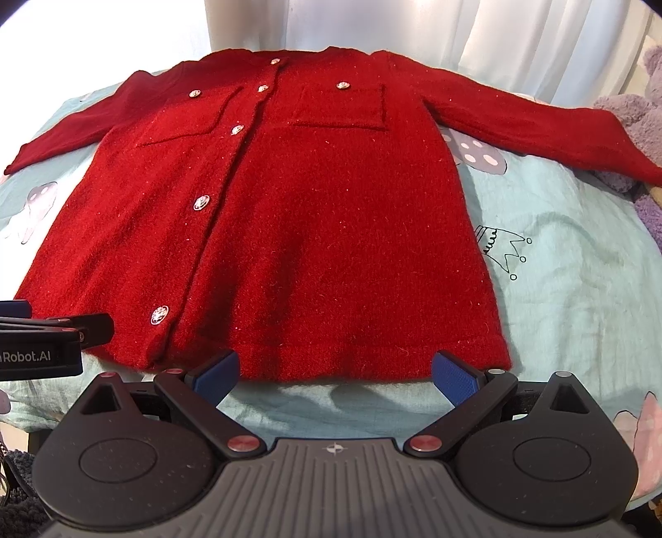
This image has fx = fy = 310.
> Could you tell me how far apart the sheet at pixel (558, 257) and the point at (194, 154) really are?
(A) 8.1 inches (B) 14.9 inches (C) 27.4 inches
B
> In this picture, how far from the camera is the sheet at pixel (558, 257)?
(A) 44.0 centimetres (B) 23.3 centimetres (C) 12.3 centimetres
B
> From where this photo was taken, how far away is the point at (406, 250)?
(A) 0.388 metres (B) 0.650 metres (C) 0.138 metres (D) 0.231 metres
D
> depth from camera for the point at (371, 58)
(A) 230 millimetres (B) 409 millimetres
B
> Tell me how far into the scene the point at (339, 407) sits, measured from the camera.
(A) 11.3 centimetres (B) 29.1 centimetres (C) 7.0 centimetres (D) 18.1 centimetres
D
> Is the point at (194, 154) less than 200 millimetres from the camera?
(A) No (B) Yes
A
